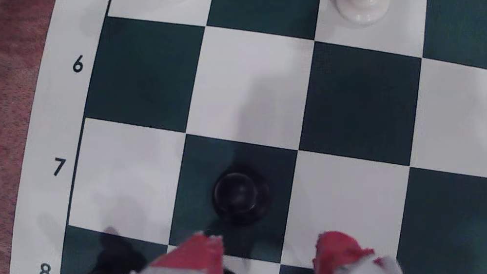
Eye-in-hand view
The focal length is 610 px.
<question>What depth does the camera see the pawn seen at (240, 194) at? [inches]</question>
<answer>The camera is 7.0 in from the pawn seen at (240, 194).</answer>
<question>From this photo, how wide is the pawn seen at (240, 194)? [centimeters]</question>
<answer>The pawn seen at (240, 194): about 1.8 cm.</answer>
